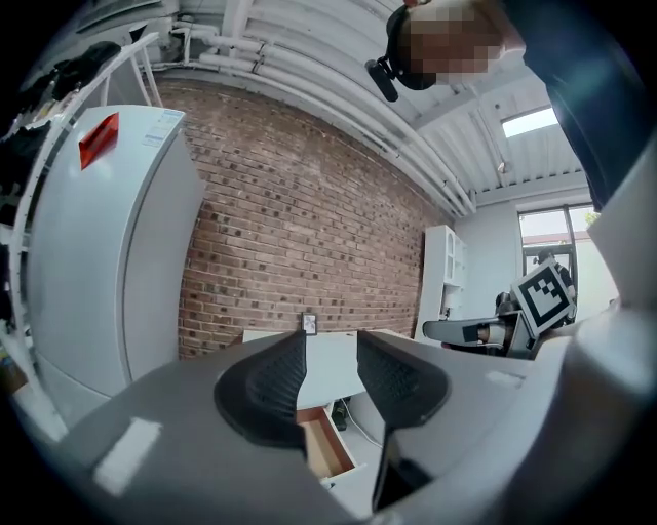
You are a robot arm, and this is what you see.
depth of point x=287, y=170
~96.4 centimetres

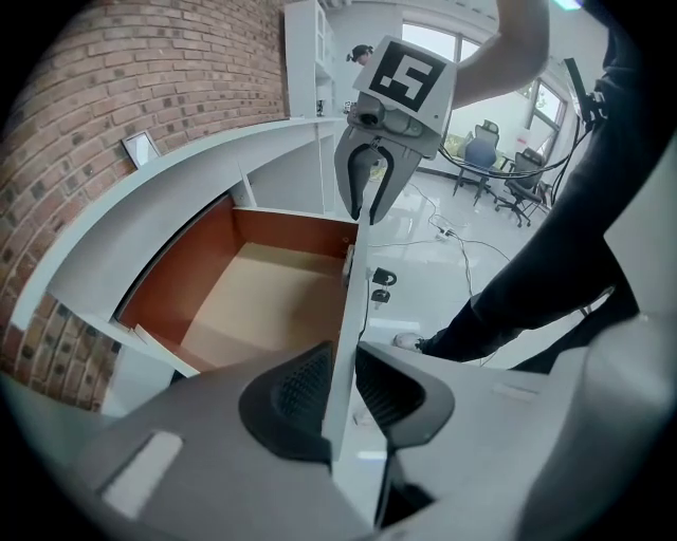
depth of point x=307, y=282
~27.9 centimetres

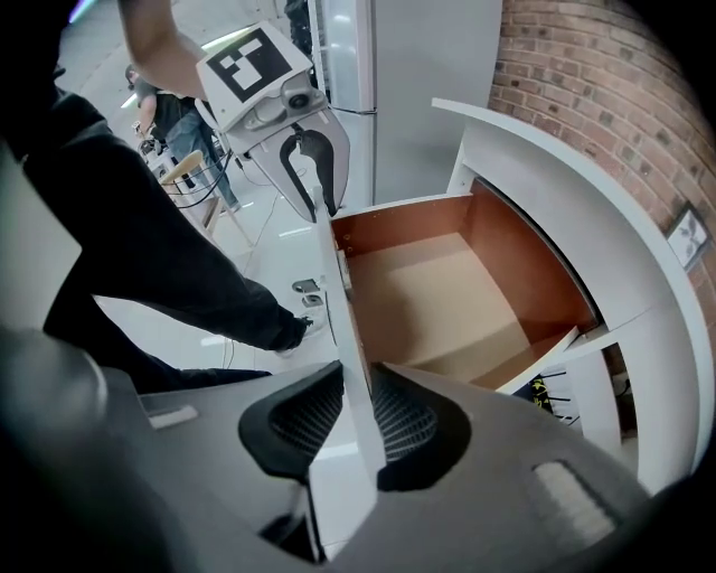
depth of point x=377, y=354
~23.0 centimetres

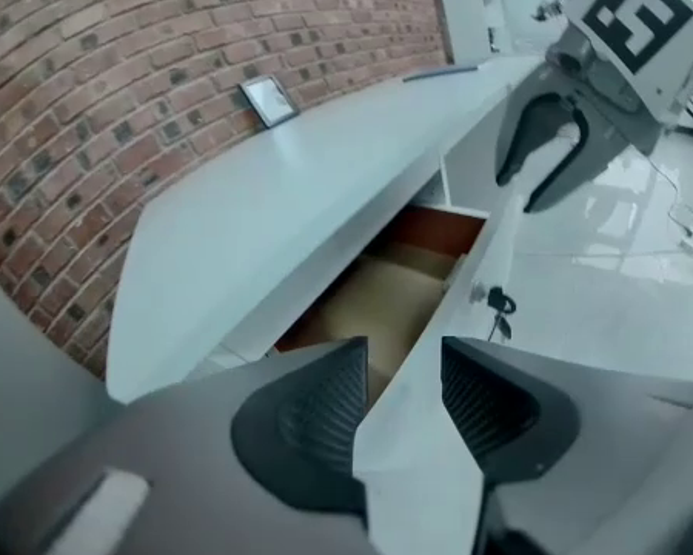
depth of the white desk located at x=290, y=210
~12.7 centimetres

